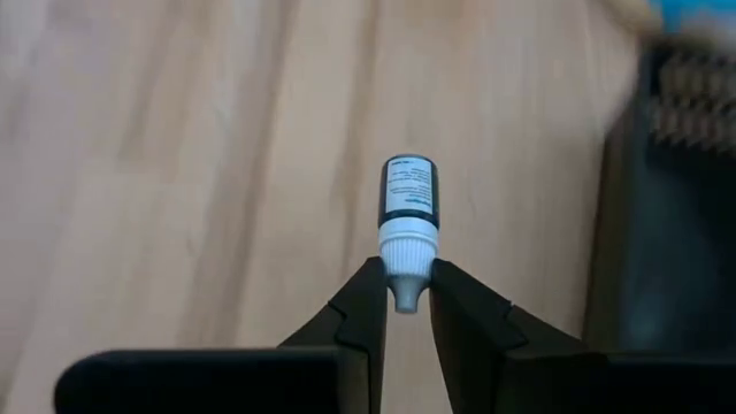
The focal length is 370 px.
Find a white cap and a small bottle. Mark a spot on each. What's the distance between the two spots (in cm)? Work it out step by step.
White cap: at (407, 234), depth ≈ 10.7 cm
Small bottle: at (409, 200), depth ≈ 11.2 cm
Gap across the image ≈ 1.0 cm
Depth gap = 11.2 - 10.7 = 0.5 cm
Straight-line distance = √(gap across the image² + depth gap²) = √(1.0² + 0.5²) = 1.1 cm
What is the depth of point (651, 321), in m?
0.170
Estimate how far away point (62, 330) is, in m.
0.170
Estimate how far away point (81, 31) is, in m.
0.208
